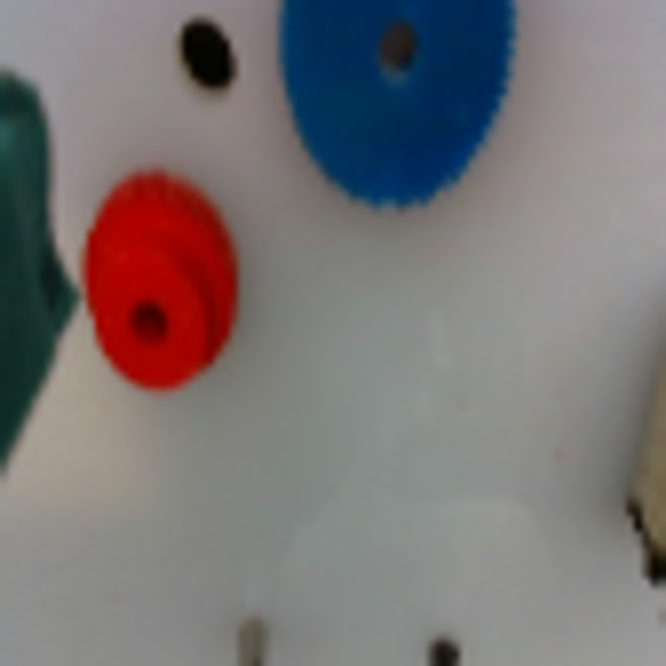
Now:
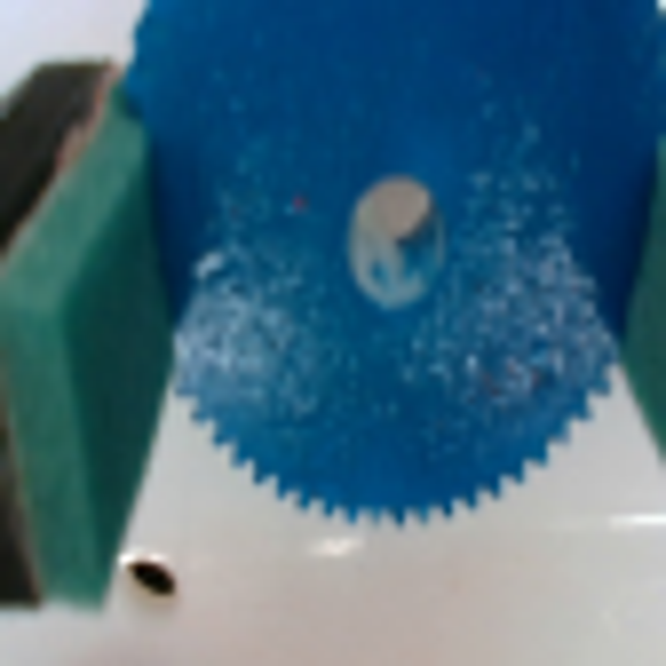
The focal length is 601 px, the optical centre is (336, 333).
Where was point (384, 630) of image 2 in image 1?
out of view
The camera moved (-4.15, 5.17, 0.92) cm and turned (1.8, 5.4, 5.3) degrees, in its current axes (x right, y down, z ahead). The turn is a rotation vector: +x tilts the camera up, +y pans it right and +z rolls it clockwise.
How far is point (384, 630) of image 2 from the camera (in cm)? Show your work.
Same point in image 1: out of view, so can't triangulate
Depth by eye ≈ 33.7 cm
